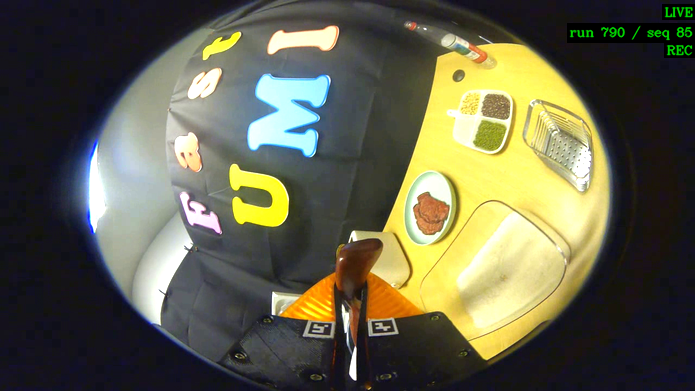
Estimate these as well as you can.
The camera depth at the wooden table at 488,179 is 9.8 inches.
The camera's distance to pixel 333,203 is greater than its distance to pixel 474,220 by 17.9 inches.
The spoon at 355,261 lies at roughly 3.5 inches from the camera.
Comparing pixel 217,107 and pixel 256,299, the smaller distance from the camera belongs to pixel 217,107.
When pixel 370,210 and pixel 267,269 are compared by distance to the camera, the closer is pixel 370,210.
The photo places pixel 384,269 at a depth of 17.3 inches.
